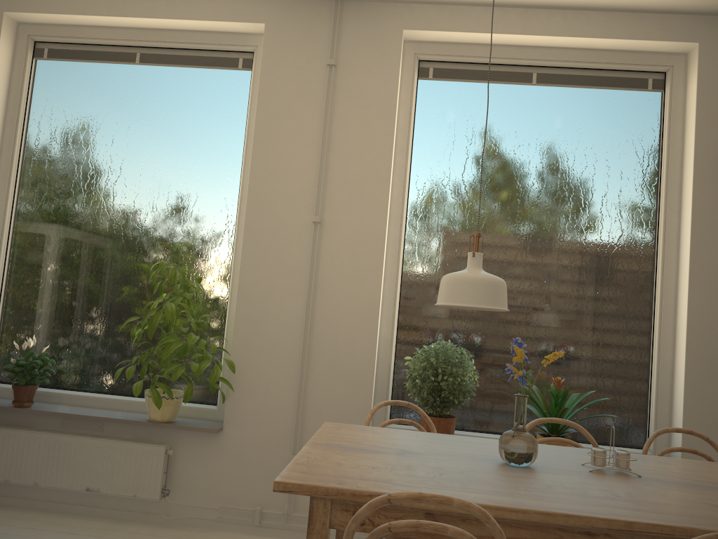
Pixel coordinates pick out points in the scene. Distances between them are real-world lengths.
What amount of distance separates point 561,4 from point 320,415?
2507 millimetres

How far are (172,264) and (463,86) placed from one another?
6.24ft

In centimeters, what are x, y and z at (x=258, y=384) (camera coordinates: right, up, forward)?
(-53, -64, 329)

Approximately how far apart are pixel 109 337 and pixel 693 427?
3.16m

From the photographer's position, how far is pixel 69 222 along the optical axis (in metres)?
3.65

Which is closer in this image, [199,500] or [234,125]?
[199,500]

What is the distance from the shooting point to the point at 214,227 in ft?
11.7

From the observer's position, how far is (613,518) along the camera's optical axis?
143 cm

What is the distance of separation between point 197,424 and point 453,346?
1407 mm

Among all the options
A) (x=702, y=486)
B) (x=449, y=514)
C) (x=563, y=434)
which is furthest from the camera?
(x=563, y=434)

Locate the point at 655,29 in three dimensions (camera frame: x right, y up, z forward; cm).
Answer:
(157, 124, 329)

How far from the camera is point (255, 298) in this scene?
3.34 metres

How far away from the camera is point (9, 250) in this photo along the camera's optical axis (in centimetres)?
367

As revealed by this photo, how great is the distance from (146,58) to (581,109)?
8.34 feet

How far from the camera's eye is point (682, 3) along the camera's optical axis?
3.18 m

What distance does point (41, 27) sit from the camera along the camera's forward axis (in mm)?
3740

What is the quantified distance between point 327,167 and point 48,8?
190cm

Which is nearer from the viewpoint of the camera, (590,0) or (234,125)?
(590,0)

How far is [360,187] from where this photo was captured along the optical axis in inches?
132

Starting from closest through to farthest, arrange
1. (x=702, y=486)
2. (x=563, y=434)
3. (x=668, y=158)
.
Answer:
1. (x=702, y=486)
2. (x=563, y=434)
3. (x=668, y=158)

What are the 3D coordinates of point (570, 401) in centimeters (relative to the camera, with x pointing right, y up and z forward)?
(110, -71, 323)

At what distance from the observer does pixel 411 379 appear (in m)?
3.26
